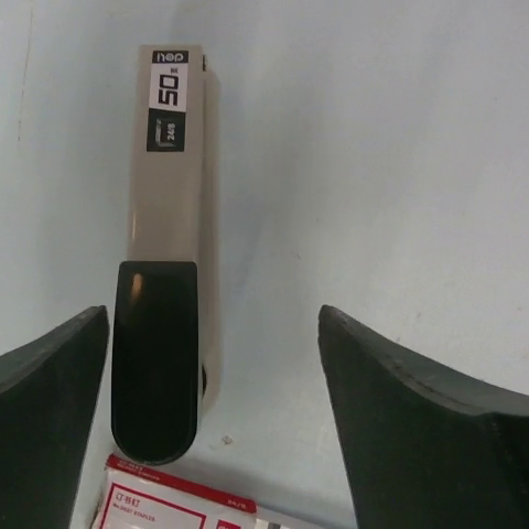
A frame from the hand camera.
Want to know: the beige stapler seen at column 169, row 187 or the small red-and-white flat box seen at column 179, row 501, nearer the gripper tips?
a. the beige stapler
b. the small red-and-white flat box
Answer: a. the beige stapler
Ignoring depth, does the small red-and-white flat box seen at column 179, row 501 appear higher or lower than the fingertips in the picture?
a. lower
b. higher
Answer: a. lower
